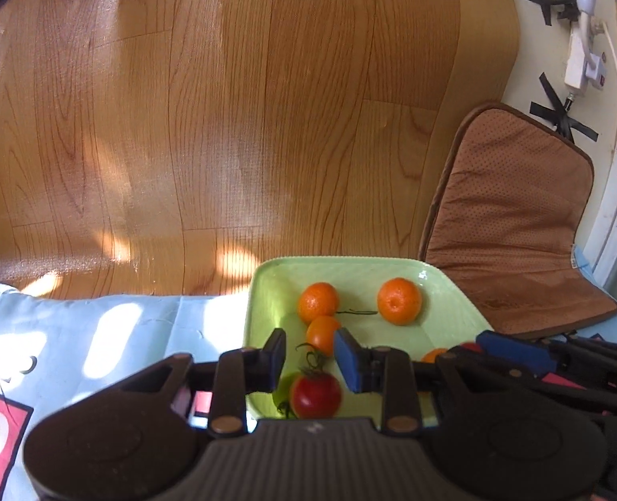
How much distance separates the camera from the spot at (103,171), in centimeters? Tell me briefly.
Estimated at 25.2 centimetres.
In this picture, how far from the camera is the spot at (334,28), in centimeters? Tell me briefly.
Somewhere near 20.8 centimetres.
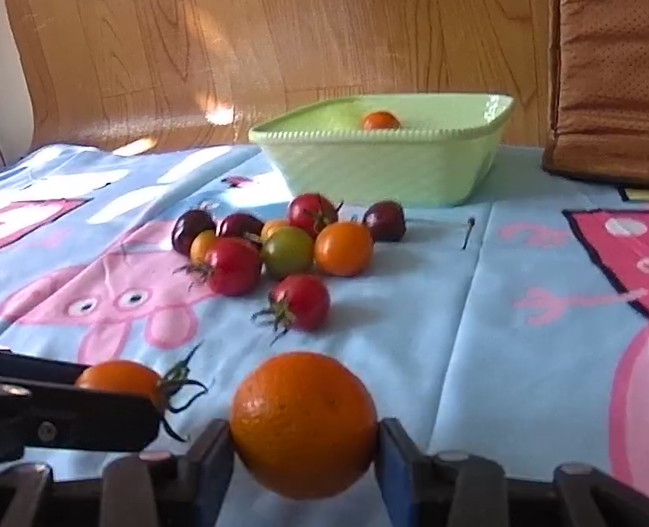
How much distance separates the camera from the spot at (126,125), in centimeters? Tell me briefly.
Estimated at 70.1 centimetres.
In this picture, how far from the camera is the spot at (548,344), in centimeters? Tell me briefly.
Somewhere near 21.6 centimetres.
